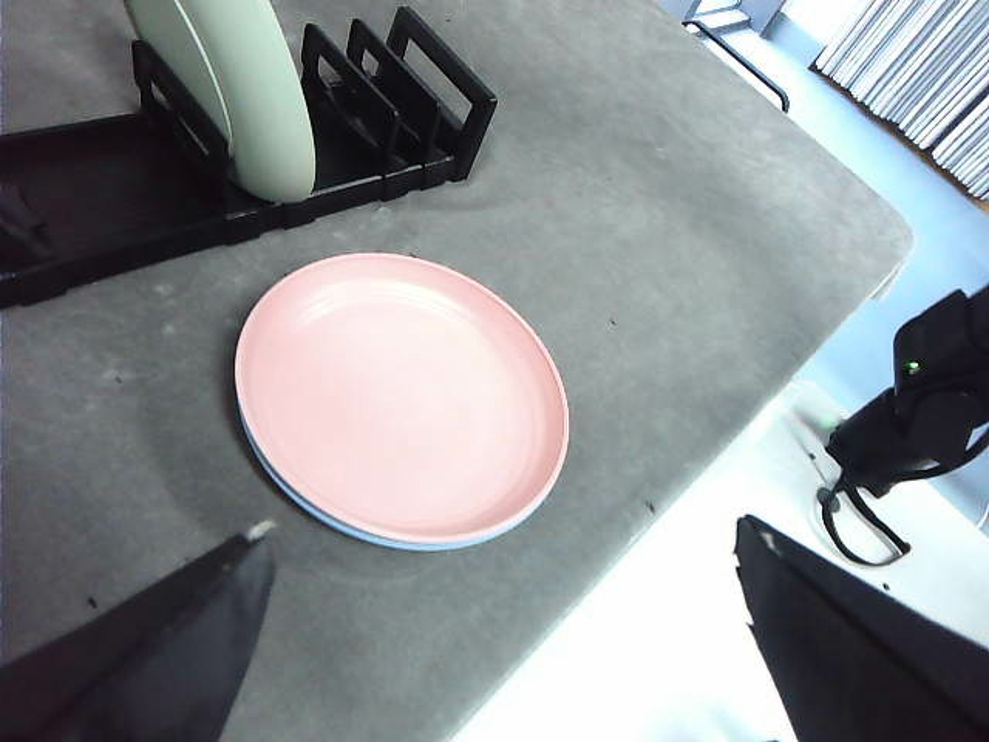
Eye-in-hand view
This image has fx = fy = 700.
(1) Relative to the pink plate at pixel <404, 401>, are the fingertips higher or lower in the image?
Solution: Lower.
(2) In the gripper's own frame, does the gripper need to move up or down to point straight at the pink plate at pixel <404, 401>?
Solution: Down.
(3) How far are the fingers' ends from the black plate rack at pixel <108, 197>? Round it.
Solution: ~44 cm.
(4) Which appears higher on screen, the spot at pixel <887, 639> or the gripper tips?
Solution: The gripper tips.
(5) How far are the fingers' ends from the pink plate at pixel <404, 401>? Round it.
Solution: ~32 cm.
